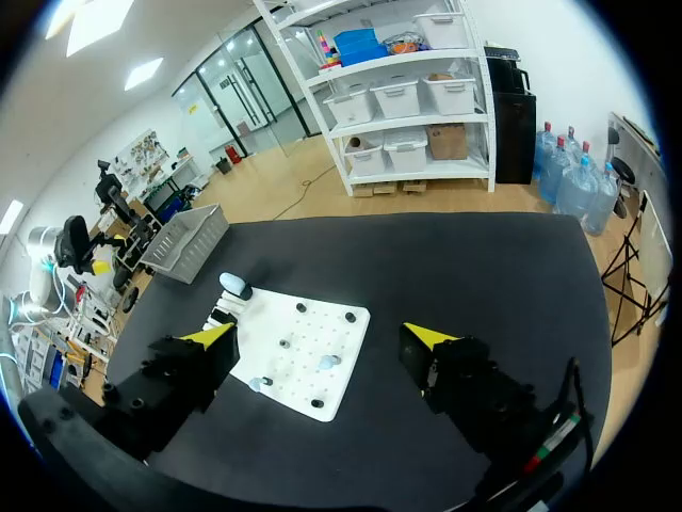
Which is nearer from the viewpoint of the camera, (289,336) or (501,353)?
(501,353)

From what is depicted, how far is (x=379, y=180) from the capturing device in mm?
1613

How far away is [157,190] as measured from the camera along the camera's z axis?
2.962 meters

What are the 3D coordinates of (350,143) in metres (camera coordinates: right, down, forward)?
(0.153, -0.716, 1.409)

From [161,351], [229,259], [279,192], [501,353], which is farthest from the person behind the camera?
[279,192]

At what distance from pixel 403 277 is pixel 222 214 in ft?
1.703

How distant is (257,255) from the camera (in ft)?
1.560

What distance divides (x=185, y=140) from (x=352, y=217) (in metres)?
4.987

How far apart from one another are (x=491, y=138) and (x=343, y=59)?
1034 millimetres

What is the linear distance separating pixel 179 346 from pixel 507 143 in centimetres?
173.2

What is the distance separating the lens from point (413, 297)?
28.1cm

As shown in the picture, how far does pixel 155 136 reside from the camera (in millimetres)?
3039

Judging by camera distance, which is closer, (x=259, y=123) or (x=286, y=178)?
(x=286, y=178)

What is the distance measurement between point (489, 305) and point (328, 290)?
0.772 ft

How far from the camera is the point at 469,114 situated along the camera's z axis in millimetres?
948

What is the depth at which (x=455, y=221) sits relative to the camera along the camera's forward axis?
33.3 centimetres

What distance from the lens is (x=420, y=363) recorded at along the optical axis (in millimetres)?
80

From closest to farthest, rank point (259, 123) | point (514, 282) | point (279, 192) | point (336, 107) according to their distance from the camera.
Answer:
point (514, 282), point (336, 107), point (279, 192), point (259, 123)

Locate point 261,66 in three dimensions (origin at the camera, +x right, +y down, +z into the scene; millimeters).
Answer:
(-1016, -2816, 2520)

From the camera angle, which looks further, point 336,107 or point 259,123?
point 259,123

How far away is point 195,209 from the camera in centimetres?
64.9

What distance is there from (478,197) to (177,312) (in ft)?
5.690

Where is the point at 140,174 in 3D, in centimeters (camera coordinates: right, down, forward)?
(-342.4, -136.5, 288.5)
